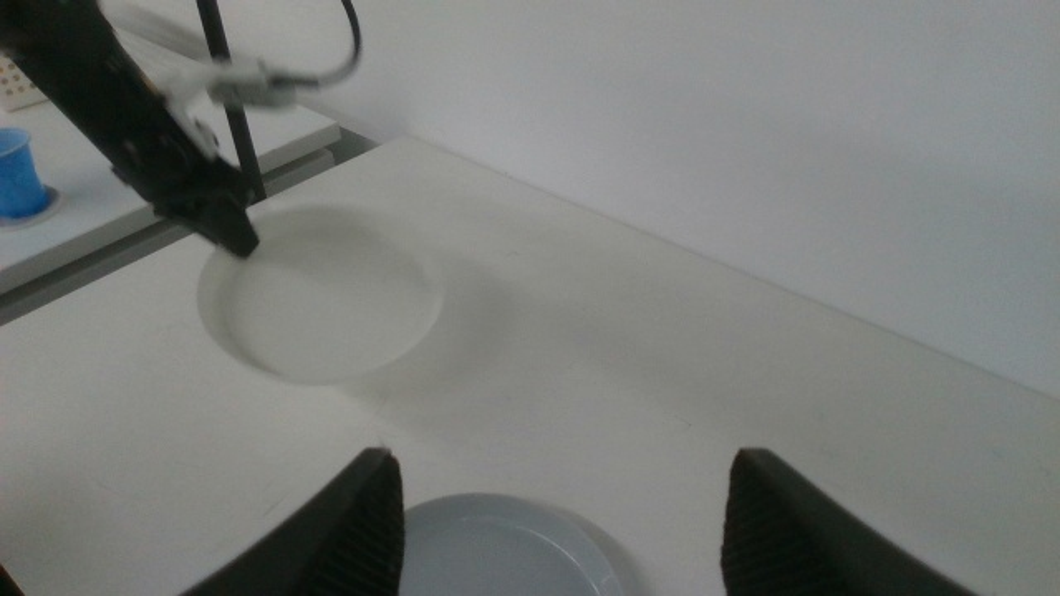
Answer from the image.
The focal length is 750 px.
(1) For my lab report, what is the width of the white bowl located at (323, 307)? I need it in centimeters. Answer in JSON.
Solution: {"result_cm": 17.1}
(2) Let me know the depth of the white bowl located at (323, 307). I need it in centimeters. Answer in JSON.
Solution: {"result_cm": 64.1}
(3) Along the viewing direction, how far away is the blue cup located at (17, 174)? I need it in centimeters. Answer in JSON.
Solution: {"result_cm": 79.4}
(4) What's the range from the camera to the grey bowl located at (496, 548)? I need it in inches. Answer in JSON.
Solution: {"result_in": 19.5}
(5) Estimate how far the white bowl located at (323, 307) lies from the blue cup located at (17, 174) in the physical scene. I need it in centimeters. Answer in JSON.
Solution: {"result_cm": 41.9}
